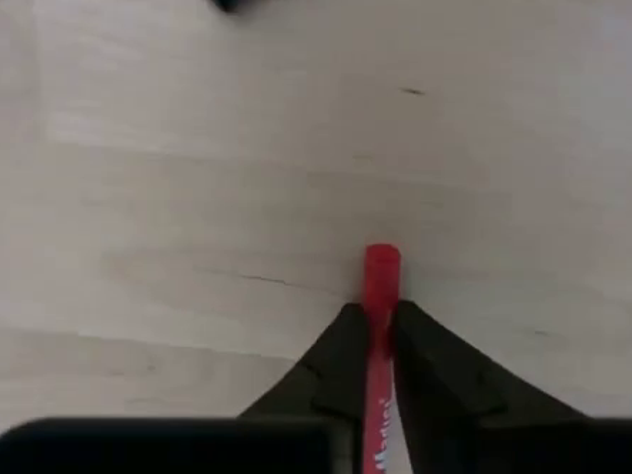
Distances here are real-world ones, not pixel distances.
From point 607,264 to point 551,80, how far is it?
0.04 m

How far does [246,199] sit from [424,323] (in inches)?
1.81

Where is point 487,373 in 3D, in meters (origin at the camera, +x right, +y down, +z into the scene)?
(0.026, 0.021, 0.069)

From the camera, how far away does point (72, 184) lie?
0.10 metres

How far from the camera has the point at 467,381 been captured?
6.7cm

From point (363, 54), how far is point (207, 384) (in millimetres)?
87

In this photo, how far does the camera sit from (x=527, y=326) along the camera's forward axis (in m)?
0.11

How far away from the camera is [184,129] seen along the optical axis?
9.7 centimetres

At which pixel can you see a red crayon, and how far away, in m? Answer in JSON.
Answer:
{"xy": [380, 289], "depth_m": 0.102}

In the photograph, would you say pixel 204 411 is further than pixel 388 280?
Yes

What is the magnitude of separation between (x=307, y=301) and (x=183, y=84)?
5.4cm

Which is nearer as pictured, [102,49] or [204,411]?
[102,49]

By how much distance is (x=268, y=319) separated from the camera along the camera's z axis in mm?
111

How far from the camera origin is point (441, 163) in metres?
0.10

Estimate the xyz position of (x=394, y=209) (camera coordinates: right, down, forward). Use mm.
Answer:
(17, -6, 100)

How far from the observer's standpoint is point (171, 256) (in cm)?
10.8

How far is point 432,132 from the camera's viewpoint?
0.09 m
